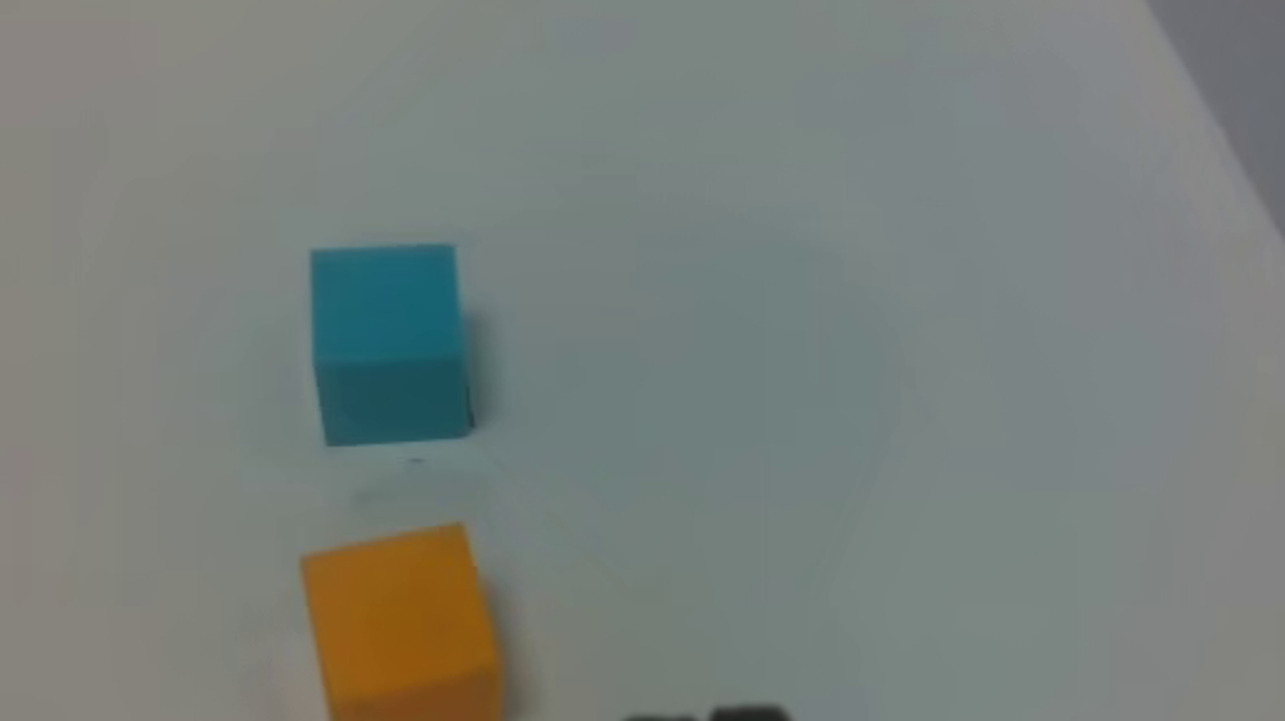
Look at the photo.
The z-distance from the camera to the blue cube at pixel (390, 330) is 41.4 cm.
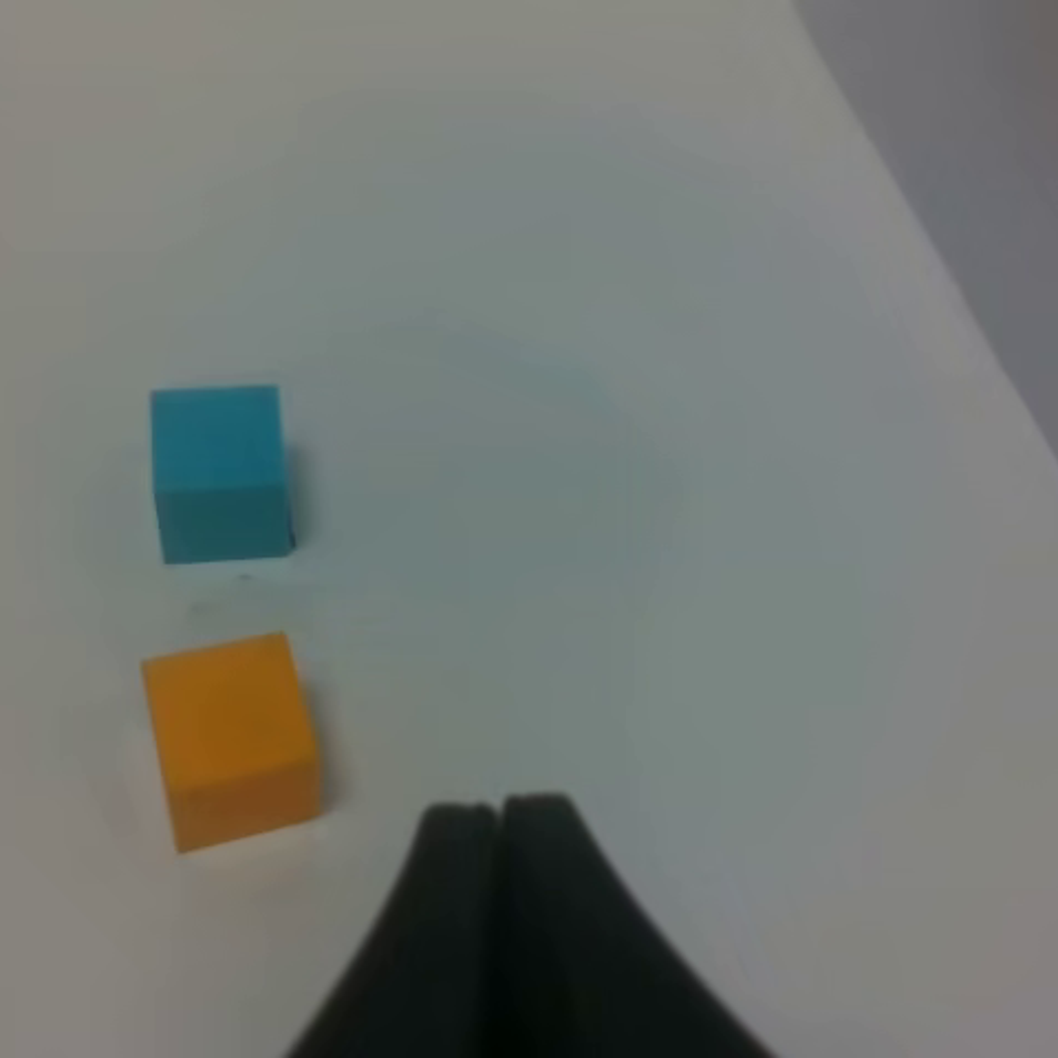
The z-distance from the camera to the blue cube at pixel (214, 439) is 42.0 cm.
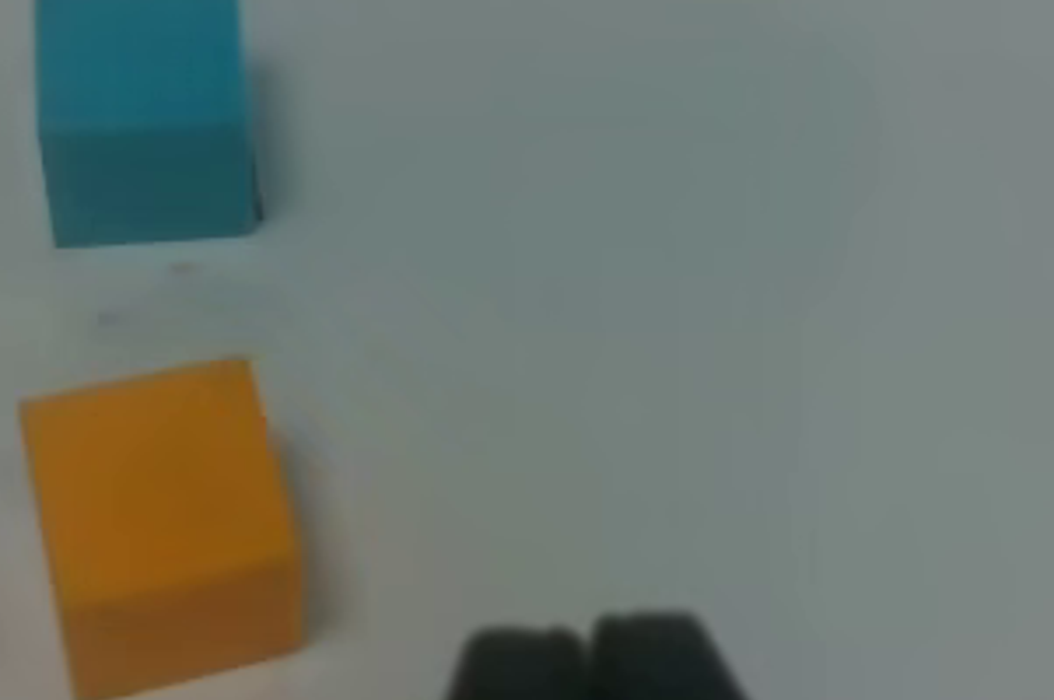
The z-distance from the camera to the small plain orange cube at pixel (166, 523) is 35.4 cm.
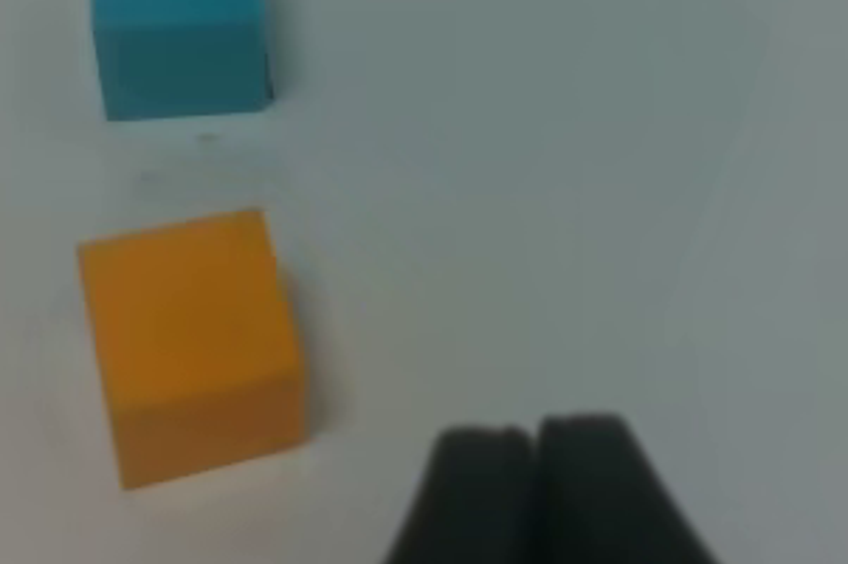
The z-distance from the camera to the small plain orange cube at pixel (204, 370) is 35.1 cm.
